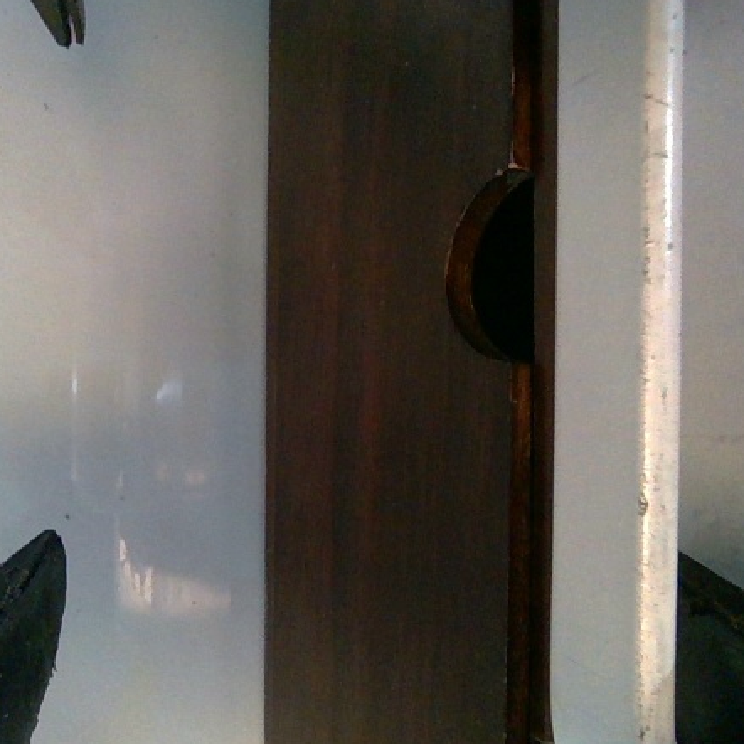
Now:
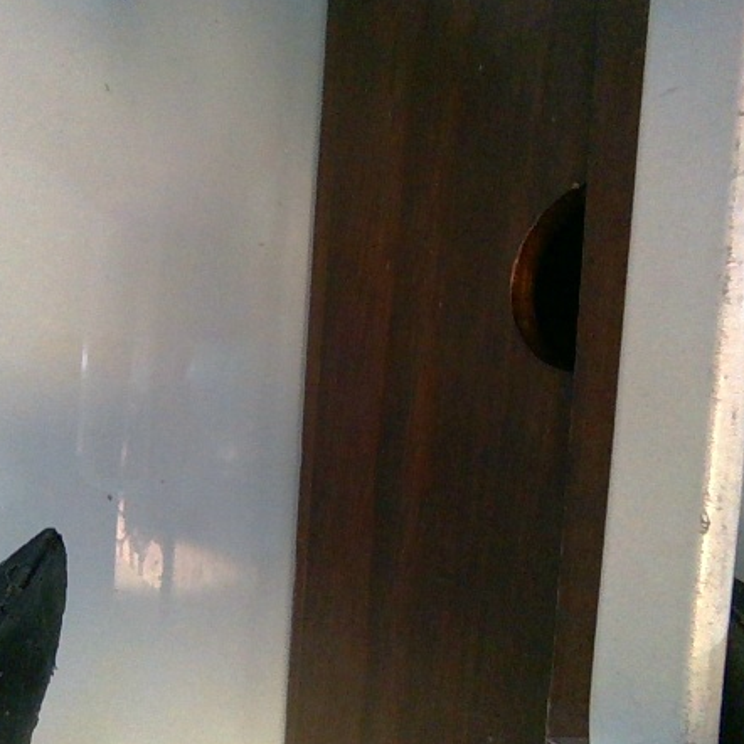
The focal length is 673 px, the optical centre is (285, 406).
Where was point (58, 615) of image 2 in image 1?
on the gripper
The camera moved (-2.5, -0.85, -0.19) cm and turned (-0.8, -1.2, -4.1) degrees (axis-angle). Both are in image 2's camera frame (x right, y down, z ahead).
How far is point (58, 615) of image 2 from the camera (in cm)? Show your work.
In image 1: it moves with the camera, so can't triangulate
Depth by eye ≈ 10.0 cm
